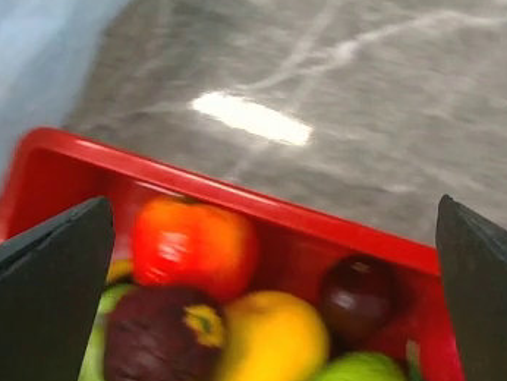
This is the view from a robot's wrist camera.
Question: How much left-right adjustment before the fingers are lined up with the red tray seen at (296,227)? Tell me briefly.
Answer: My estimate is 0.8 centimetres right.

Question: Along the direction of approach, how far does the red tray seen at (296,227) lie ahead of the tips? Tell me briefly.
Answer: That'd be 8.7 centimetres.

